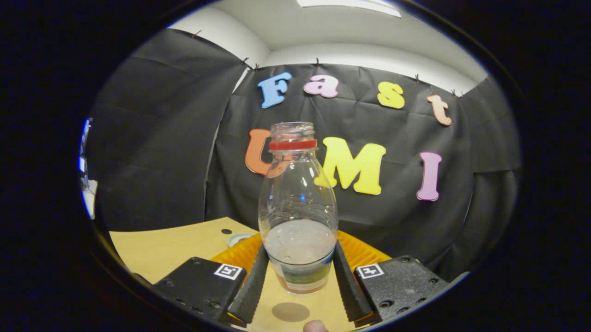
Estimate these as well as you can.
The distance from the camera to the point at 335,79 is 0.851 m.
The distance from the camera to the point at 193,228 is 0.562 m.
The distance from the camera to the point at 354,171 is 0.713 m.
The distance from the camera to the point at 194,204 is 0.869 m.
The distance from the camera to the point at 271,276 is 0.381 m.
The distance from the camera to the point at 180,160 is 0.768 m.
